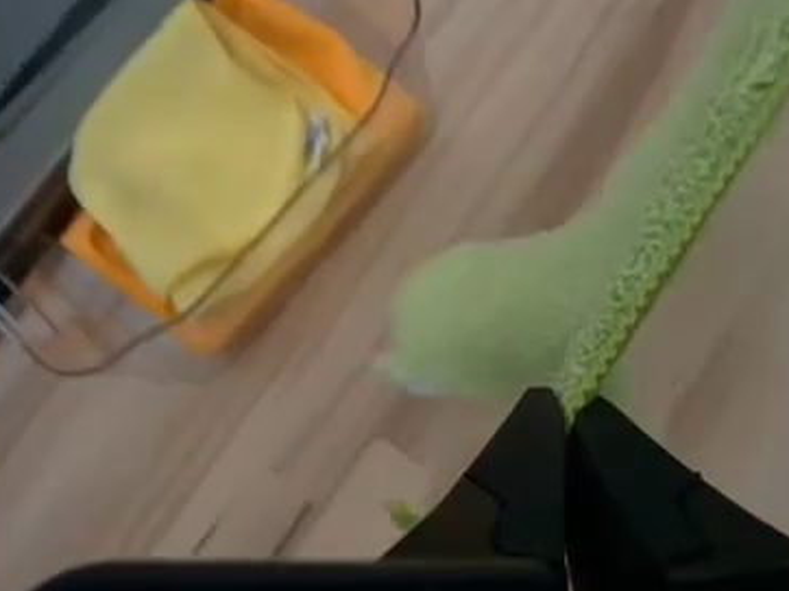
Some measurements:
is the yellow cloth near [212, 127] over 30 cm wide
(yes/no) no
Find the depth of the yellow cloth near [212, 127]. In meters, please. The yellow cloth near [212, 127] sits about 0.397 m away.
